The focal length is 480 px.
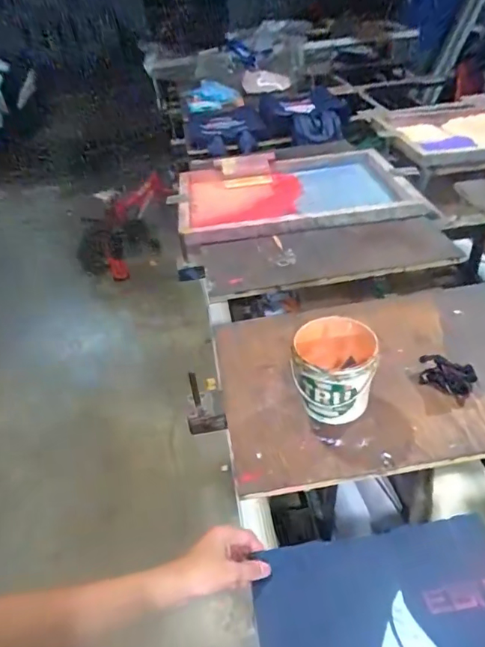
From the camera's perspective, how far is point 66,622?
462 millimetres

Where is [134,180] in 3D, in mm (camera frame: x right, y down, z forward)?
(-628, -833, 2799)

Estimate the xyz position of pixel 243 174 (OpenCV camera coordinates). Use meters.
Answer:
(0.004, -0.512, 1.653)

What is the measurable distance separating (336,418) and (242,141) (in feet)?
5.325

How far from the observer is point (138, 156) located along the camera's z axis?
2.714 metres

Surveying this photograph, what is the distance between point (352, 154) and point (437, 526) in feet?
4.579

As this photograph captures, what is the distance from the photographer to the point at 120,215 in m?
2.834

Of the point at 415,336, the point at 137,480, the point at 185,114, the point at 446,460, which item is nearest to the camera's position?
the point at 446,460

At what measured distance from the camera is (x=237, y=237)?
1.309m

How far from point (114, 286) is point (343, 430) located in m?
2.271

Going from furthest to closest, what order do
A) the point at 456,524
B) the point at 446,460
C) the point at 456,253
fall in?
the point at 456,253 → the point at 446,460 → the point at 456,524

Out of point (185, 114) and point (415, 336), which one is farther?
point (185, 114)

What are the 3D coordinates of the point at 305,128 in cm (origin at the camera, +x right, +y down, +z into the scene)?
(29.3, -90.3, 223.2)

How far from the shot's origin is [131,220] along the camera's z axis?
2.822 meters

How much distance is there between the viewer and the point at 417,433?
0.759 metres

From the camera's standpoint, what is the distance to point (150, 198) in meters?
2.753

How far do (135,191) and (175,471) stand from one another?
62.84 inches

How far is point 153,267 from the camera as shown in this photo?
9.175 ft

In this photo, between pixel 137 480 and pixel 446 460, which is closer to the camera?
pixel 446 460

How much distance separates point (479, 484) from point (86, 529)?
1.741m

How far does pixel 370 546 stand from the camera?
1.967 ft

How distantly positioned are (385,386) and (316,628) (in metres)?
0.404

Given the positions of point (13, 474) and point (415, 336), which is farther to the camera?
point (13, 474)
